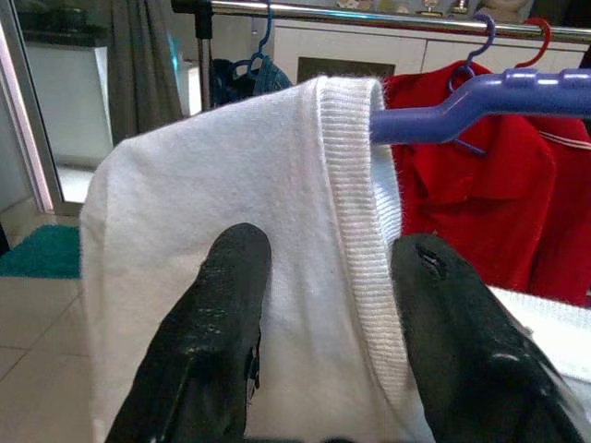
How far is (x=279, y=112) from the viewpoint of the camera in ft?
0.333

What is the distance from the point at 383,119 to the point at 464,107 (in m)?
0.020

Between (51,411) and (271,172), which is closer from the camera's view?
(271,172)

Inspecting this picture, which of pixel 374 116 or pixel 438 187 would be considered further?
pixel 438 187

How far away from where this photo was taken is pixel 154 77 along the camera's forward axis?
1.035m

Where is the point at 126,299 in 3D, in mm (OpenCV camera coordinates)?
(-57, 26, 123)

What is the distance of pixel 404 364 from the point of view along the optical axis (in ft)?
0.287

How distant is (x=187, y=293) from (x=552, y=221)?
54.4 cm

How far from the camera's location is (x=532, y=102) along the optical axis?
0.087 m

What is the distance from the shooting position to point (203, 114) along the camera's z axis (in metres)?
0.117

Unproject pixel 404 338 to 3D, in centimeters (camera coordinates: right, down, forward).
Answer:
(2.5, 2.8, 8.7)

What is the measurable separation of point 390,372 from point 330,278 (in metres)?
0.027

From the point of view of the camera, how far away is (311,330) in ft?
0.329

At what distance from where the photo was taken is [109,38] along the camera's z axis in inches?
38.93

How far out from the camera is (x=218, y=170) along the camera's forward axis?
114 mm

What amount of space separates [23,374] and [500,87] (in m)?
1.137

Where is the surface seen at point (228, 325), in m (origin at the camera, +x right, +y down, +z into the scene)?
(-0.012, 0.018, 0.063)

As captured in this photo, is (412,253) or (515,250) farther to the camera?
(515,250)

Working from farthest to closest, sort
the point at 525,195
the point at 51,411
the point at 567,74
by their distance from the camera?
the point at 51,411 → the point at 525,195 → the point at 567,74

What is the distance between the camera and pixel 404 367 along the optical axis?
0.088 metres

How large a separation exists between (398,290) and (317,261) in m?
0.022

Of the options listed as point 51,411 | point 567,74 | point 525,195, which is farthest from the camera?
point 51,411

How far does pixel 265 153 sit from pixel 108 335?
0.084 meters
